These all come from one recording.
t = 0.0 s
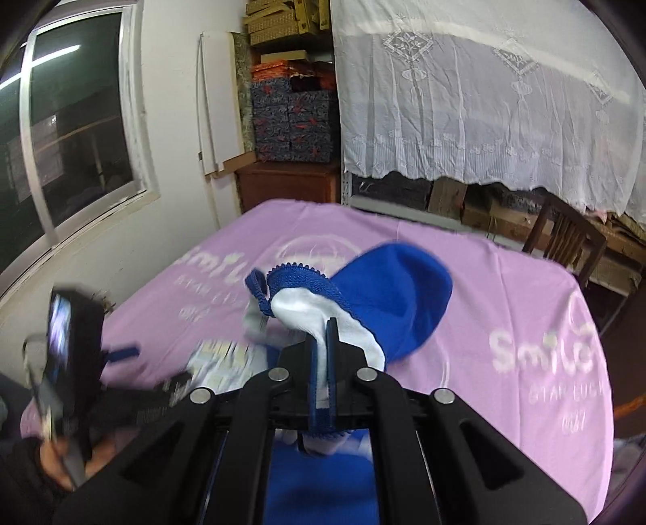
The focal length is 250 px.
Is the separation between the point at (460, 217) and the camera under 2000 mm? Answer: yes
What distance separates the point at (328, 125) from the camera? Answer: roughly 1150 mm
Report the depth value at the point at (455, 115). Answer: roughly 715 mm
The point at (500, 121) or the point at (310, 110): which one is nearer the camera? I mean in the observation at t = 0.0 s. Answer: the point at (500, 121)
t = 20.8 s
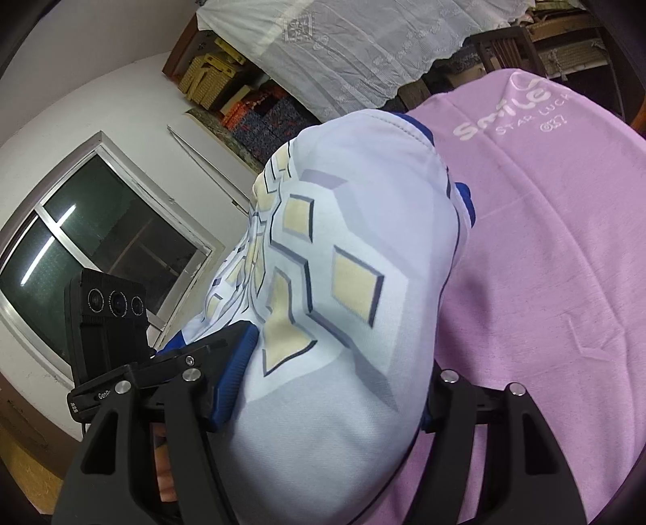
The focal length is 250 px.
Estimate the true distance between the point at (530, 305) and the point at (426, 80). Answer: roughly 1384 mm
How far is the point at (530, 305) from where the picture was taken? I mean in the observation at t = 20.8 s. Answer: roughly 125 mm
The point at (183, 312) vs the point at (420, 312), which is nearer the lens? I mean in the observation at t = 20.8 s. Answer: the point at (420, 312)
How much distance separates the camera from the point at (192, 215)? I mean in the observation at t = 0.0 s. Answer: roughly 1234 mm
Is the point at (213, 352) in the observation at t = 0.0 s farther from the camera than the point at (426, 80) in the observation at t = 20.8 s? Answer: no
